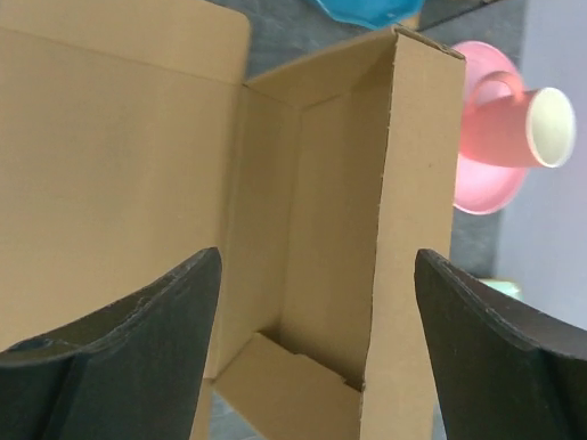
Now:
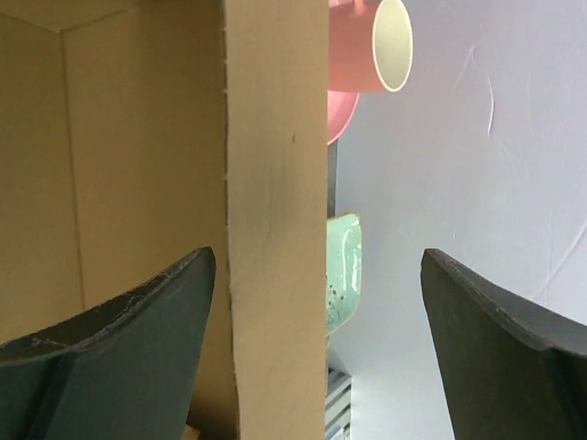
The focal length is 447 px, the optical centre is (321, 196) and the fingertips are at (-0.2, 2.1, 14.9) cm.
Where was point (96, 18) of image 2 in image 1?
[320, 102]
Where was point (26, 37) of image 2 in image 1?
[282, 112]
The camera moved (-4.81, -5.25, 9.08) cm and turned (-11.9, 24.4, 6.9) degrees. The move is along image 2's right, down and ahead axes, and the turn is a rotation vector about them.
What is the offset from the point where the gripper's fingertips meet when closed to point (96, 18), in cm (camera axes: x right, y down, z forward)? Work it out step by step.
Same point in image 1: (320, 102)
Lens distortion: small
With the camera's turn undone = (320, 102) rotated by (11.9, -24.4, -6.9) degrees = (88, -5)
Disparity in y = -5 - 18 = -23 px
Pixels from centre = -5 - 196 = -201 px
Depth = (focal length · move down - pixels from centre · move ahead) / disparity = (447 · (-5.25) - (-201) · 9.08) / (-23) = (-2346.75 - (-1825.08)) / (-23) = -521.67 / (-23) = 22.7 cm
Right of the camera ≈ -11.6 cm
Down from the camera ≈ -9.1 cm
From the fingertips = (right, down, depth) - fingertips = (-11.6, -9.1, 22.7) - (-0.2, 2.1, 14.9) = (-11.4, -11.2, 7.8) cm
Between the fingers? no
